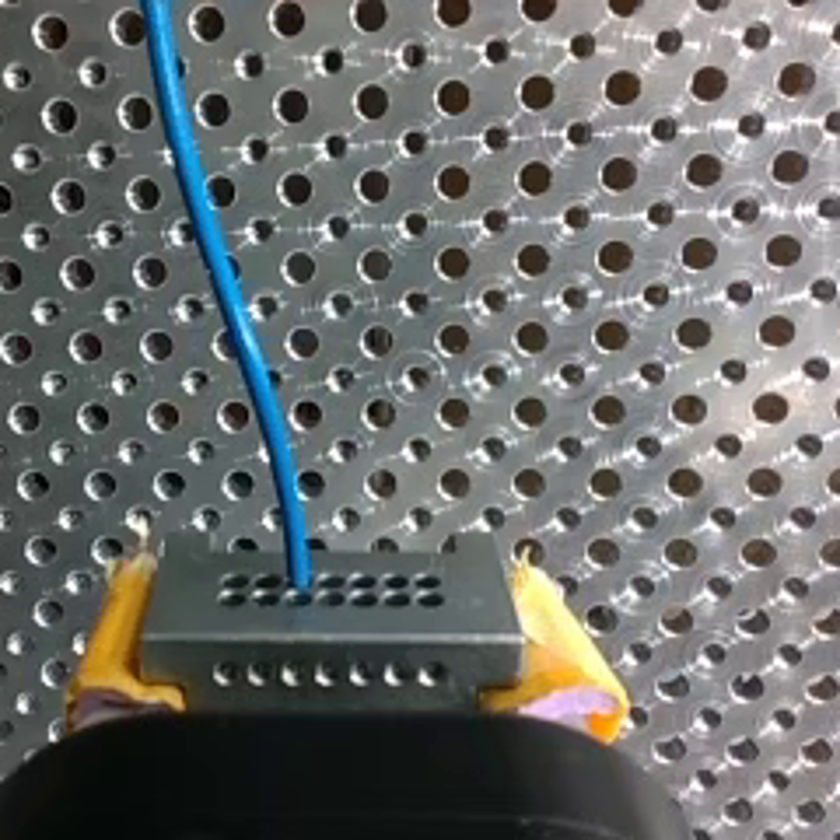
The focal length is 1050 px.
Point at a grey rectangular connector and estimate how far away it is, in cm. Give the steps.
Pixel: (397, 638)
Edges: (145, 623), (516, 623)
Span in the image = 516 - 145 = 371 px
Real span ≈ 4.0 cm
Depth = focal length * real span / span in the image = 1050 * 4.0 / 371 = 11.3 cm
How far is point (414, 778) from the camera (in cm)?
7.9
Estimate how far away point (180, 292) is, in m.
0.281
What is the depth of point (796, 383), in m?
0.270
